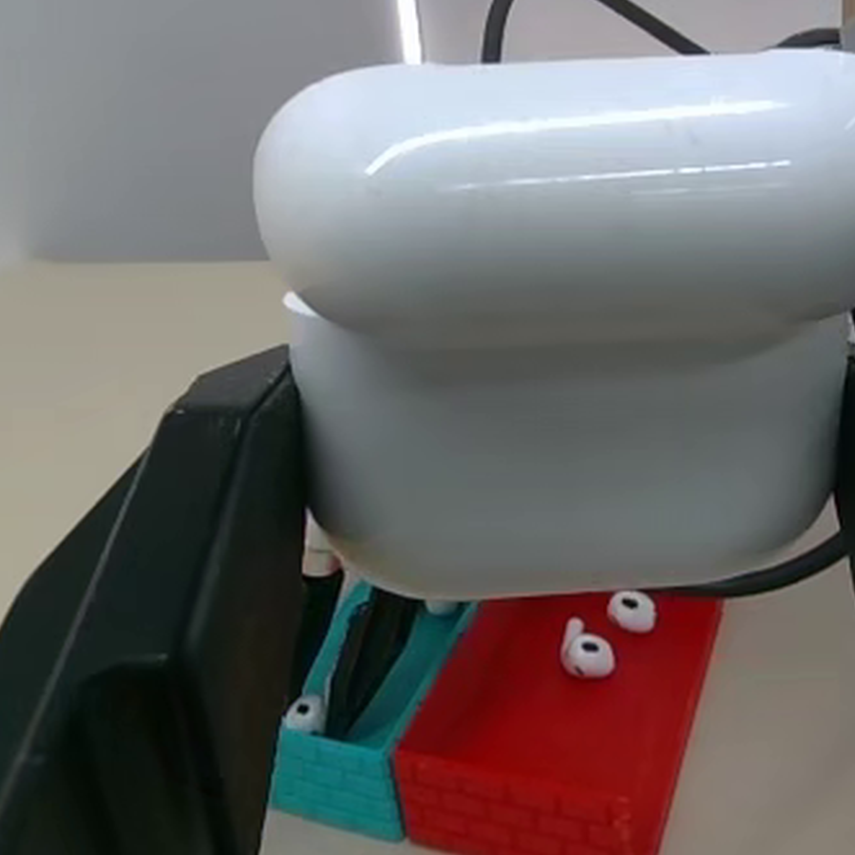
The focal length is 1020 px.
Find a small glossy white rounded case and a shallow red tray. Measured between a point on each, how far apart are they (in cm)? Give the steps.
Small glossy white rounded case: at (579, 277), depth ≈ 7.5 cm
Shallow red tray: at (486, 763), depth ≈ 29.9 cm
Offset across the image ≈ 13.3 cm
Depth offset = 29.9 - 7.5 = 22.4 cm
Total distance = sqrt(offset across the image^2 + depth offset^2) = sqrt(13.3^2 + 22.4^2) = 26.1 cm
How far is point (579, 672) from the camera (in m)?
0.326
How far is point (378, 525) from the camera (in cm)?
9.2
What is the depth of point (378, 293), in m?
0.075
